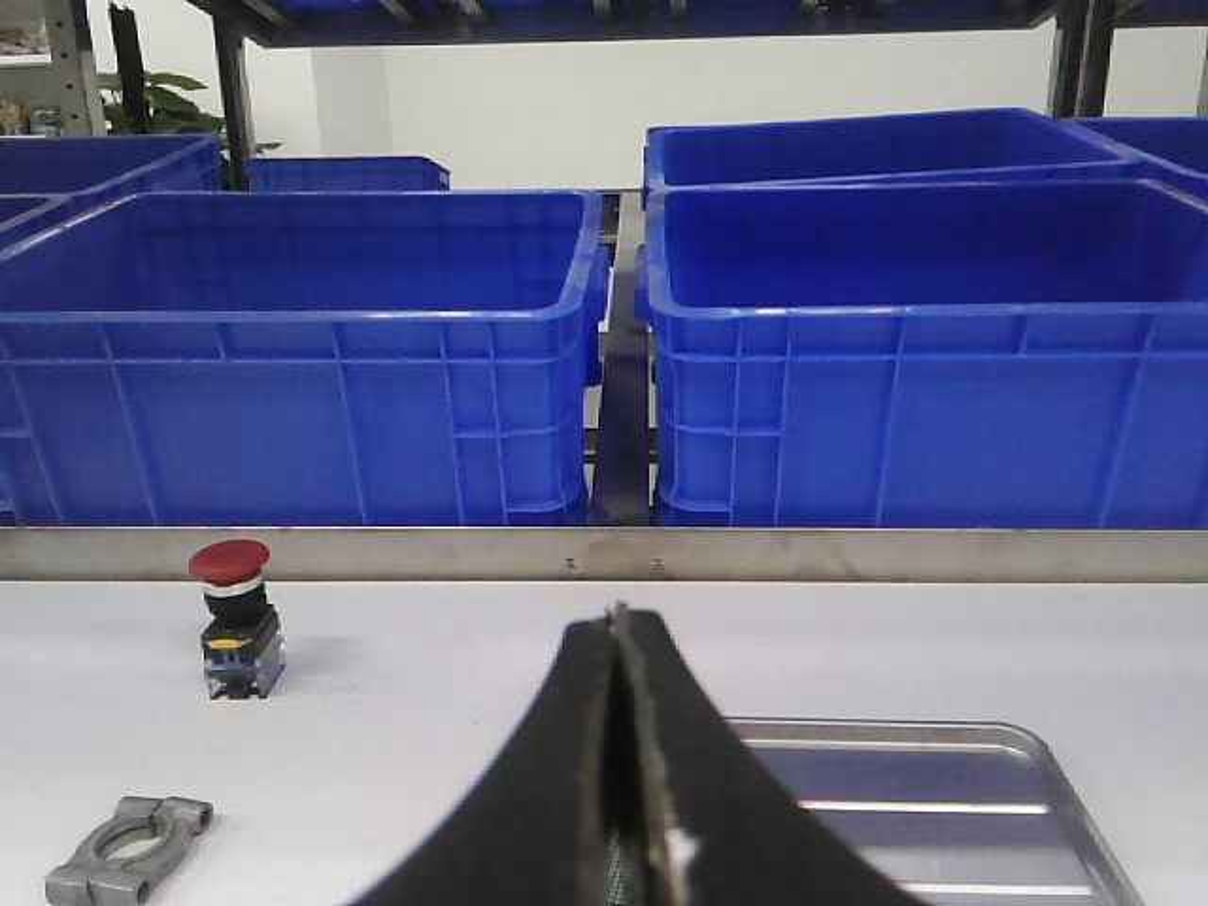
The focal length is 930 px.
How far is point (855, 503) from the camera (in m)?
0.584
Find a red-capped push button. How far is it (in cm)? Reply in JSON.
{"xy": [219, 565], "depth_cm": 46.6}
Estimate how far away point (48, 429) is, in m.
0.588
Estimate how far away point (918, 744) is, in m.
0.431
